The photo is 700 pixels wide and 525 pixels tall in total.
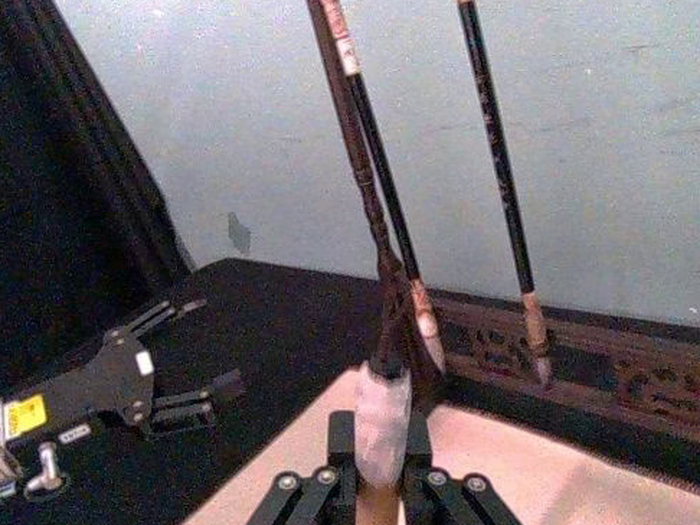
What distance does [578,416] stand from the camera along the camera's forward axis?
1.307ft

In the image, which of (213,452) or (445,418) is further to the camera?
(213,452)

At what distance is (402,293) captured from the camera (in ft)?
1.287

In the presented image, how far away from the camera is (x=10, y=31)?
84.7cm

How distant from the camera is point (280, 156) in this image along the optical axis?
0.699 meters

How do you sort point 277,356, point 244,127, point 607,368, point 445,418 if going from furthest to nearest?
point 244,127, point 277,356, point 445,418, point 607,368

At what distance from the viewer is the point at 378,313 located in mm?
616

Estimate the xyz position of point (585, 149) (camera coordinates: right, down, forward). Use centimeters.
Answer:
(18.1, -8.7, 43.2)

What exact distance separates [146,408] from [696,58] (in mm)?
413

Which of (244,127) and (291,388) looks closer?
(291,388)

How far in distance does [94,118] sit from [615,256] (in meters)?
0.803

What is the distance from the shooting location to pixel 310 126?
632 millimetres

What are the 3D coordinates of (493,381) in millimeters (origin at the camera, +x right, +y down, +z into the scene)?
(97, 80, 384)

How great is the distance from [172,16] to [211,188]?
25.1 centimetres

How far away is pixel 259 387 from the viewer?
571mm

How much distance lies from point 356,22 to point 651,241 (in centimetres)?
31.5

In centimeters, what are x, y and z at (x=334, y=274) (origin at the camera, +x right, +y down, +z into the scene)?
(-2.0, 1.6, 73.9)

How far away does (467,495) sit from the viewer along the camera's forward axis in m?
0.131

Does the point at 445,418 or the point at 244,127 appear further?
the point at 244,127

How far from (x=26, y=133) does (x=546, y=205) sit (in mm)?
794

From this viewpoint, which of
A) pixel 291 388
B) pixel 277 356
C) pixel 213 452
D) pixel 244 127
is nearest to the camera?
pixel 213 452

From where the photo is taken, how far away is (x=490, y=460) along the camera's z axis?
0.391 meters

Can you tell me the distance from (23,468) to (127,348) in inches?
3.76
